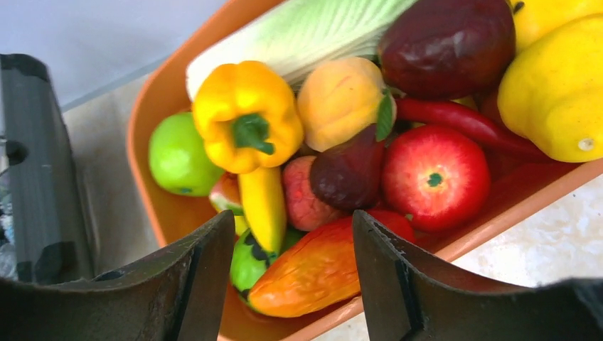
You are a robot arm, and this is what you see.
Prompt: Not the length, the width: how wide is the red apple at pixel column 436, row 174?
Response: 69 millimetres

Prompt: What's the grasp width for the yellow pepper at pixel column 247, row 123?
Response: 66 millimetres

Prompt: Need the farther of the red apple at pixel column 436, row 174 and the orange tub at pixel column 537, row 191 from the camera.
Response: the red apple

